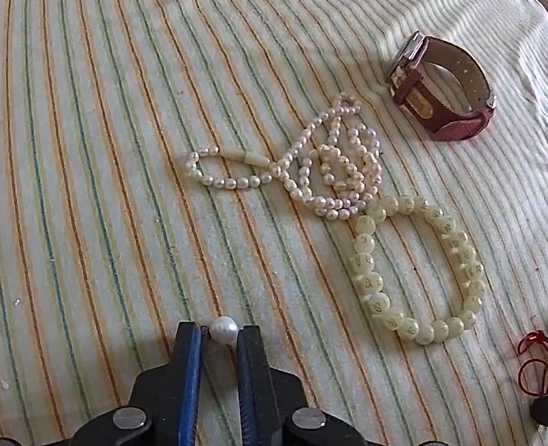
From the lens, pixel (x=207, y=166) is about 148 millimeters away.
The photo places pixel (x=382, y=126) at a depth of 179 millimeters.
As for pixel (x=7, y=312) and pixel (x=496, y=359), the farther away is pixel (x=496, y=359).
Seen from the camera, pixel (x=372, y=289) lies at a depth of 141 millimeters.
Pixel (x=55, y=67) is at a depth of 151 millimeters.
